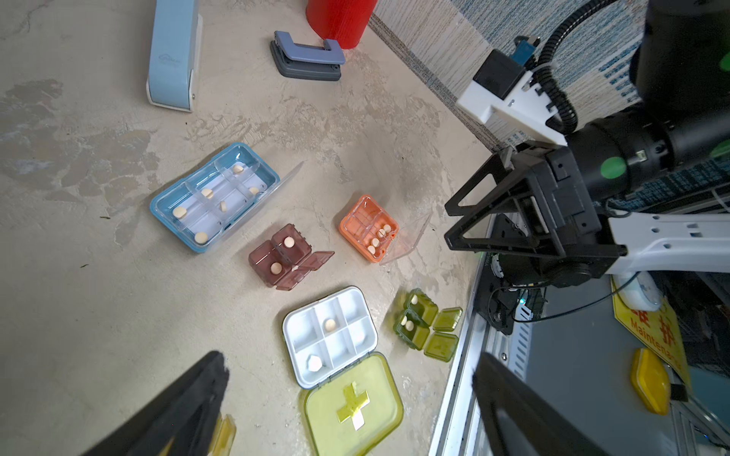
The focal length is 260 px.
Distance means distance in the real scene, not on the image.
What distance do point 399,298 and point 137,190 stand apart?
30.1 centimetres

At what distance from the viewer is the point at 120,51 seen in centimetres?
28.0

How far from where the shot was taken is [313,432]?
23.1 cm

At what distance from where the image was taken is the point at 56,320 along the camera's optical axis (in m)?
0.186

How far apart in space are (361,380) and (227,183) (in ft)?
0.788

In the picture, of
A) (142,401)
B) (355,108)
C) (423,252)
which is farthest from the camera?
(355,108)

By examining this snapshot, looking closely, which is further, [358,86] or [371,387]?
[358,86]

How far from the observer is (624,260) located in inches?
11.76

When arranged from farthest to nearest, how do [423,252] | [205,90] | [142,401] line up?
[423,252] → [205,90] → [142,401]

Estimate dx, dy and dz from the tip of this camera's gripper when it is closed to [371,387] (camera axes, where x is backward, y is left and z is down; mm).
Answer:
(-172, -19, 113)

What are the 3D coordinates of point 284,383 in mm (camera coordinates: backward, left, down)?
(-236, 63, 141)

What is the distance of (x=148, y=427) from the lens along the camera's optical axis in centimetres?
5.9

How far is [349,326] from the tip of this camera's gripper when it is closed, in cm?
17.4

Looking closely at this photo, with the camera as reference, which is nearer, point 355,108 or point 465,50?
point 355,108

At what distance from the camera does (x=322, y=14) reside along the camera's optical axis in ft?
1.366

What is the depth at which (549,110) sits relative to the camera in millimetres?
206

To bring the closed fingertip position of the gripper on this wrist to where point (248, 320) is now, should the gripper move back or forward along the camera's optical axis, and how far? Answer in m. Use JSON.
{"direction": "forward", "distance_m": 0.147}

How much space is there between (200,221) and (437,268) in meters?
0.306

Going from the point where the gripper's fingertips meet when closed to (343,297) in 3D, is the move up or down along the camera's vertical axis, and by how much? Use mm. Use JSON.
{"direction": "down", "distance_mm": 27}

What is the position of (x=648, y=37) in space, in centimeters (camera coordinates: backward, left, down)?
(-16.5, -19.2, -11.1)

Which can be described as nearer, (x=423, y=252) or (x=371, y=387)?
(x=371, y=387)

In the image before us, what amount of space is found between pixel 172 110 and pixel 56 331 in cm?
21.4

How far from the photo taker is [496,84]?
20.9 cm

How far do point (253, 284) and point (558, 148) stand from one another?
282 mm

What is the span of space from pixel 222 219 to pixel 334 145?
0.183 meters

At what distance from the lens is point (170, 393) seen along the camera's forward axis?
7.0 centimetres

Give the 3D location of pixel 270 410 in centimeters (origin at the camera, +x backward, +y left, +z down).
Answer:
(-22.4, 7.3, 15.6)
